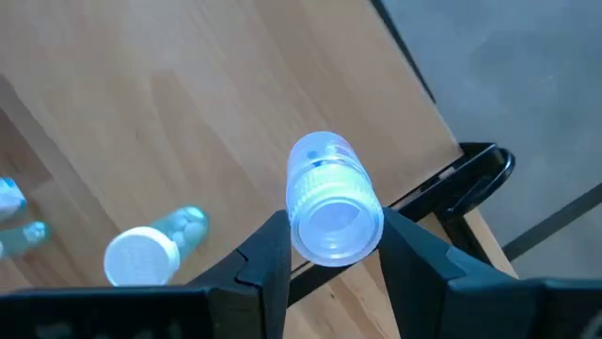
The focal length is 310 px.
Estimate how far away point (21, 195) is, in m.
0.31
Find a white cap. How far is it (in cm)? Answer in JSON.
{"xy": [141, 253], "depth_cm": 12.0}
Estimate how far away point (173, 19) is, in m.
0.17
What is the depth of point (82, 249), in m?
0.32
